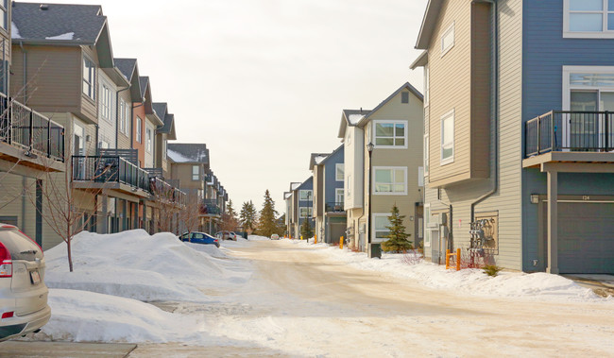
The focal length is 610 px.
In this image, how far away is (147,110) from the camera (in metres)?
41.4

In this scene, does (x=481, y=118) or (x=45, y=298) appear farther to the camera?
(x=481, y=118)

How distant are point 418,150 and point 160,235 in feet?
83.2

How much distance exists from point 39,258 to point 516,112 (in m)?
15.8

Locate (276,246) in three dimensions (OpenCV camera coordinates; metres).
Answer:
(-3.40, 7.42, 67.06)

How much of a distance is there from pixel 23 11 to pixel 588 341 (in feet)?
85.4

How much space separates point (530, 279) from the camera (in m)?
16.9

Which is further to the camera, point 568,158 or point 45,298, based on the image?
point 568,158

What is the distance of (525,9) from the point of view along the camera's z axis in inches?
760

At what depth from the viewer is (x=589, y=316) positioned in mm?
12602

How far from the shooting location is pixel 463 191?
80.4ft

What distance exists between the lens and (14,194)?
23328 mm

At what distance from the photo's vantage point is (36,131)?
63.2 ft

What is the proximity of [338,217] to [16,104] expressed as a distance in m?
53.3

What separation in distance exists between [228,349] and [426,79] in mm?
23472

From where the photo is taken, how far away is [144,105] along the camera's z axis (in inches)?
1614

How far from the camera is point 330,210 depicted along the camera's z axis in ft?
216

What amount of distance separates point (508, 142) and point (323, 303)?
9.20 meters

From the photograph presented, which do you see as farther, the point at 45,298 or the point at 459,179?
the point at 459,179

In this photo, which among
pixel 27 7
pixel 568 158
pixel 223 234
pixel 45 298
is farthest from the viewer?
pixel 223 234

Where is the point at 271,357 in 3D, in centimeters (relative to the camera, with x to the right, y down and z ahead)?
(-50, 252, 857)

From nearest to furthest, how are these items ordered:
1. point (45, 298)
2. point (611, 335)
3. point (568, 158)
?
point (45, 298)
point (611, 335)
point (568, 158)

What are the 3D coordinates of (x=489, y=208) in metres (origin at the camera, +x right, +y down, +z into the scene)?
(6.50, 1.04, 21.56)
